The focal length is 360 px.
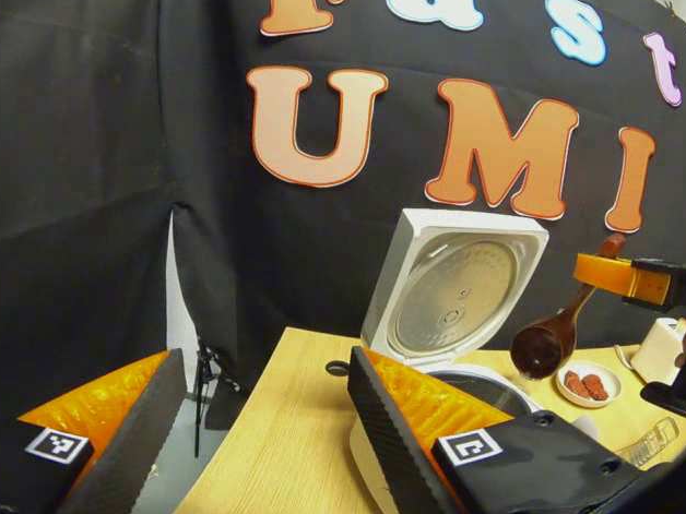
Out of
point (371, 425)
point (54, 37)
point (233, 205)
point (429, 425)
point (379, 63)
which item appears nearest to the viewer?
point (429, 425)

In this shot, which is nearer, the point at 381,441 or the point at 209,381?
the point at 381,441

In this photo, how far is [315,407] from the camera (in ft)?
1.86

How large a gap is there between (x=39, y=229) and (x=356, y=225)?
0.65m

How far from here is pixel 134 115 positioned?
62.3 cm

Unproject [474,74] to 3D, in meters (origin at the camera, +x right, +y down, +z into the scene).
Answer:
(0.320, -0.435, 0.641)

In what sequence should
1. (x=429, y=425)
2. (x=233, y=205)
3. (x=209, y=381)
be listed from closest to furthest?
(x=429, y=425) → (x=233, y=205) → (x=209, y=381)

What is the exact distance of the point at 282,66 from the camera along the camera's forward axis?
2.271 feet

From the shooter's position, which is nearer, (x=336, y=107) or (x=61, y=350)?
(x=61, y=350)

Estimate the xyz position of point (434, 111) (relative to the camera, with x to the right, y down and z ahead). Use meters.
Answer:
(0.214, -0.343, 0.681)

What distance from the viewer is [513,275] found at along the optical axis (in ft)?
1.45

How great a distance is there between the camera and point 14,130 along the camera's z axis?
30.7 cm

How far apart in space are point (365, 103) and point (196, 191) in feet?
1.66

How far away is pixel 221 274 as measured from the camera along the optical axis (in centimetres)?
97.5

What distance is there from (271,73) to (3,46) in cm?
59.6

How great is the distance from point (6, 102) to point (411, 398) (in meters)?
0.61

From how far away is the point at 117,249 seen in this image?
621 millimetres

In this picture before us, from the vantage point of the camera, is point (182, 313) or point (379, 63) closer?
point (379, 63)

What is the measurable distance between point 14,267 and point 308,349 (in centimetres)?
61.7

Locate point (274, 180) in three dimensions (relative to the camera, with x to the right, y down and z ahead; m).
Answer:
(-0.163, -0.210, 0.813)

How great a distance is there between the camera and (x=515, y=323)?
831mm

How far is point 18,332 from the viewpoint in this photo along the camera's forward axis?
36.3 cm

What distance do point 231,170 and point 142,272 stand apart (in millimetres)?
378
